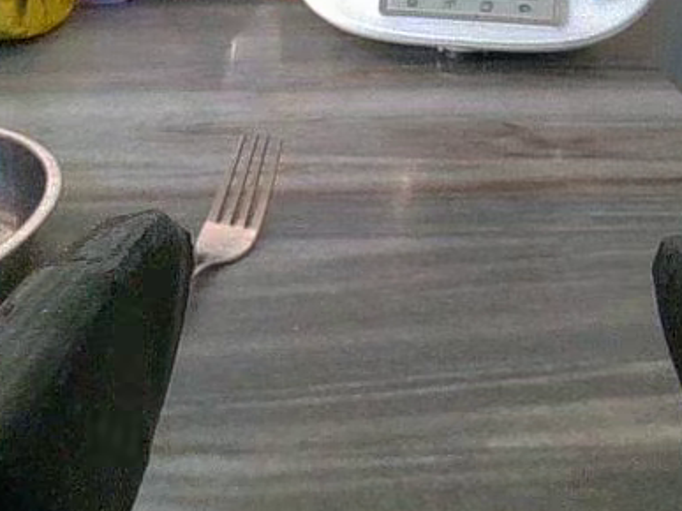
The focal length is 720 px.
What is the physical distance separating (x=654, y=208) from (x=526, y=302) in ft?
0.346

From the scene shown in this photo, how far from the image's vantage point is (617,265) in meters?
0.285

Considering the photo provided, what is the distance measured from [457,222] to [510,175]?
58 millimetres

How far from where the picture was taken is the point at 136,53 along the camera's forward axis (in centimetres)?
49.1

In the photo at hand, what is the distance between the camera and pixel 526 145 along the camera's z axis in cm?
38.1

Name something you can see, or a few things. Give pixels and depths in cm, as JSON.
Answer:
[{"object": "fork", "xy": [233, 203], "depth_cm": 31.9}]

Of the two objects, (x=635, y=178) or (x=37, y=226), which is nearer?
(x=37, y=226)

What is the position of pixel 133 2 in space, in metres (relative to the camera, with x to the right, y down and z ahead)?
(-0.180, -0.219, 0.606)

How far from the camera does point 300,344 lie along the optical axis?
0.244 m

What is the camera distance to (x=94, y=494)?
0.073 metres

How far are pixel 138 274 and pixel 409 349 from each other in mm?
168

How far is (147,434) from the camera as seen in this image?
0.287 feet

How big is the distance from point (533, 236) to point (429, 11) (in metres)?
0.230

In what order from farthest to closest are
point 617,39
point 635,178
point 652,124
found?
point 617,39 → point 652,124 → point 635,178

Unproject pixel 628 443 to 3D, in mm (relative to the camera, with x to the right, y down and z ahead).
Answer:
(84, 55, 208)

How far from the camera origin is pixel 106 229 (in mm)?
92

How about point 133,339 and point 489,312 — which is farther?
point 489,312

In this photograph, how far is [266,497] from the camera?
0.193 meters
